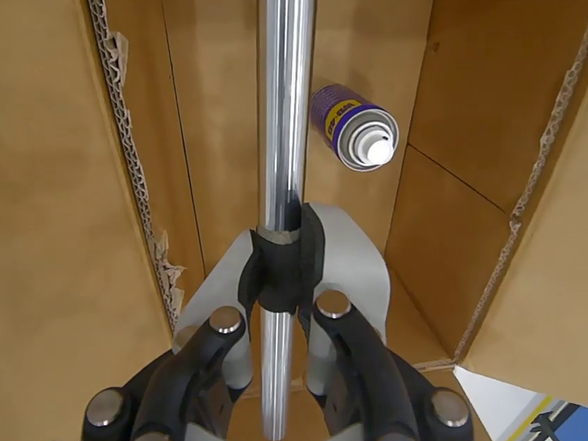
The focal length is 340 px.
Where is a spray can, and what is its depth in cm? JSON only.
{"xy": [360, 131], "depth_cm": 22.2}
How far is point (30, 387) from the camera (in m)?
0.154
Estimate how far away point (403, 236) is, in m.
0.357
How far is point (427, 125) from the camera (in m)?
0.297
